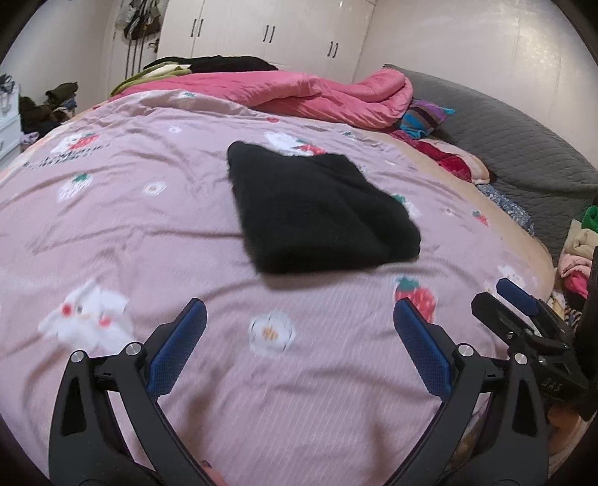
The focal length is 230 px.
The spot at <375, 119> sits 111.9 cm from the camera.
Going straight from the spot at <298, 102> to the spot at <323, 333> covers 102.0 cm.
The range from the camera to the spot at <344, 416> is 11.9 cm.
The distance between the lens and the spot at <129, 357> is 5.7 cm.
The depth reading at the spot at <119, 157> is 29.5 cm.
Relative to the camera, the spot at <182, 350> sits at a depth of 8.0 cm.
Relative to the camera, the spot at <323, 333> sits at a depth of 16.7 cm.
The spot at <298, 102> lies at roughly 90.5 cm from the camera.
